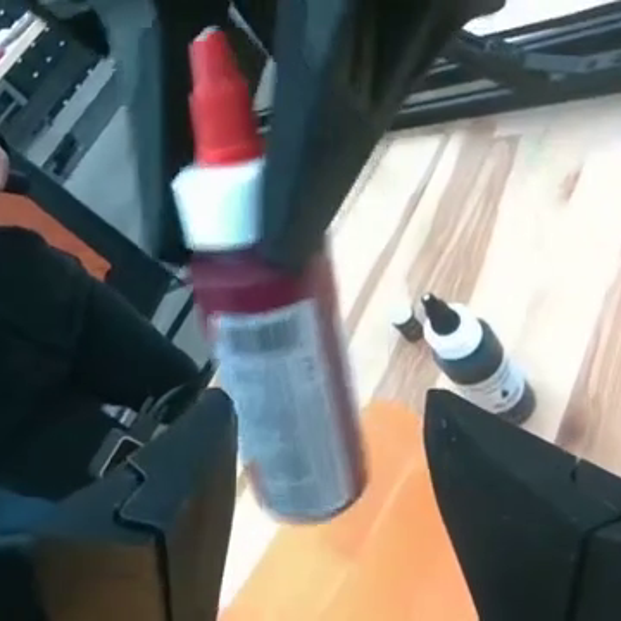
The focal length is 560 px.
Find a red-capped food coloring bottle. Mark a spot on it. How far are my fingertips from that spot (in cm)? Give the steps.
Where the fingertips would meet: at (332, 409), depth: about 10.9 cm
Red-capped food coloring bottle: at (269, 309), depth: about 12.0 cm
Forward = object depth - fingertip depth = 12.0 - 10.9 = 1.1 cm
Right of the fingertips: about -1.2 cm
Down from the fingertips: about -1.9 cm
Distance = sqrt(forward^2 + right^2 + down^2) = sqrt(1.1^2 + (-1.2)^2 + (-1.9)^2) = 2.5 cm
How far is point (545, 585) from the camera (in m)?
0.066
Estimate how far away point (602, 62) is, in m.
0.436
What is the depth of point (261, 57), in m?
0.163
